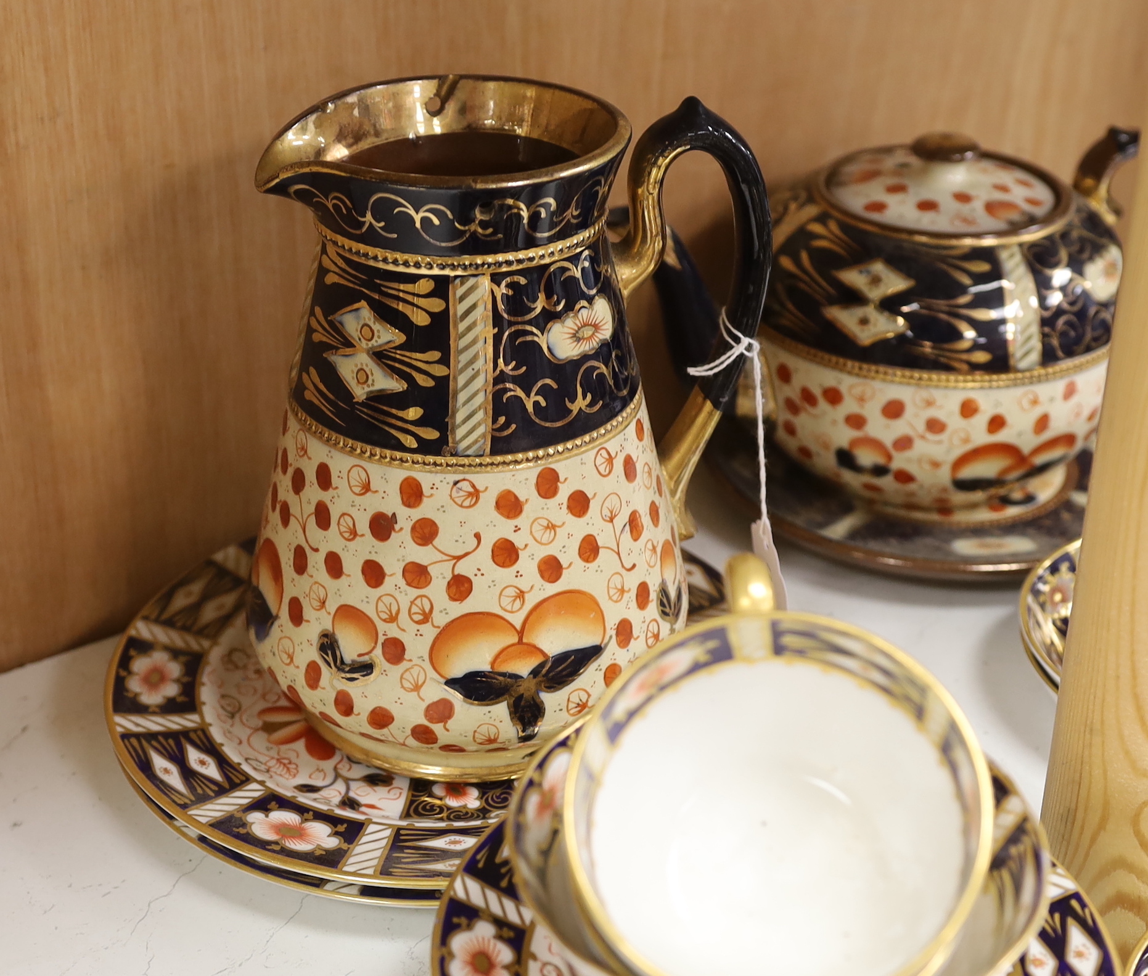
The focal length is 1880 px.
Q1. What's the camera depth reading for the jug handle at [744, 280]? [inches]
A1. 21.8 in.

Q2. Of the ceramic jug and the teapot lid, which has the smaller depth?
A2. The ceramic jug.

Q3. Distance from camera to point [128, 595]: does it exceed 50 in? Reply YES or NO.
A3. NO.

Q4. How far back from the lens is point [148, 532]? [inches]
A4. 24.6 in.

